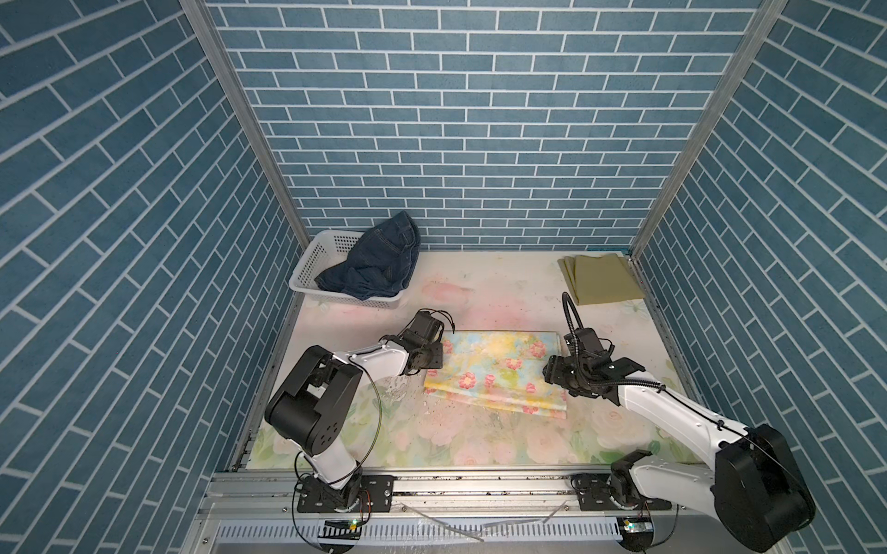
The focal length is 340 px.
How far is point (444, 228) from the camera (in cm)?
120.4
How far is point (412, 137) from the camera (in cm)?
94.8
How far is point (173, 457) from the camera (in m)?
0.67
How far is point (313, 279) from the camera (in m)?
1.11
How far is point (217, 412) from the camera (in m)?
0.79
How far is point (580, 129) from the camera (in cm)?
93.0
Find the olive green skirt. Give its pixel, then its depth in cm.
(609, 278), 114.1 cm
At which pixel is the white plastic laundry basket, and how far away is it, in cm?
(329, 245), 117.0 cm
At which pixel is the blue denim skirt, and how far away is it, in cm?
(384, 259), 116.2 cm
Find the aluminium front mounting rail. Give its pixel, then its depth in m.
(428, 514), 0.733 m
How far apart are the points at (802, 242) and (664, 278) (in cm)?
46.2
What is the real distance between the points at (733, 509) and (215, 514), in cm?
95.1
